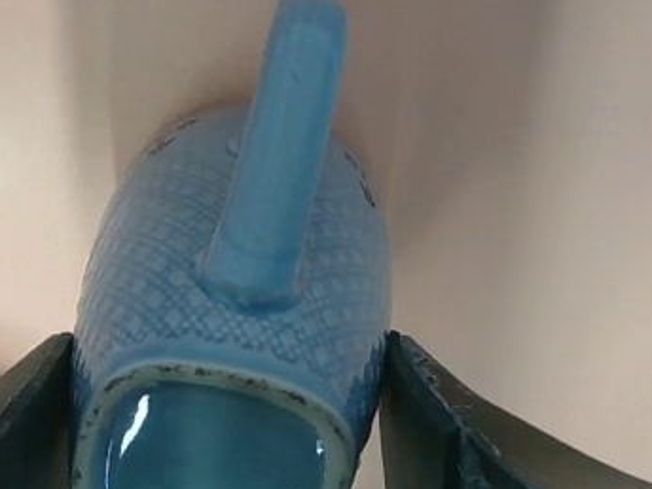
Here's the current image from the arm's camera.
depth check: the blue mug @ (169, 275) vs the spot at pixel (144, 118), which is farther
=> the spot at pixel (144, 118)
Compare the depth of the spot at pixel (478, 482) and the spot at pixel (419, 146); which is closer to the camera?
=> the spot at pixel (478, 482)
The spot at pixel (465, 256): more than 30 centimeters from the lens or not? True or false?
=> false
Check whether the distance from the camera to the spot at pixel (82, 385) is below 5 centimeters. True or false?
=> false
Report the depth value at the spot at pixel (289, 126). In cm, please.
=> 11.8 centimeters
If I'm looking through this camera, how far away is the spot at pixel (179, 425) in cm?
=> 11.1 centimeters
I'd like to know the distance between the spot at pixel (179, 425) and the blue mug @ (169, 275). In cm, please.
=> 2.4 centimeters
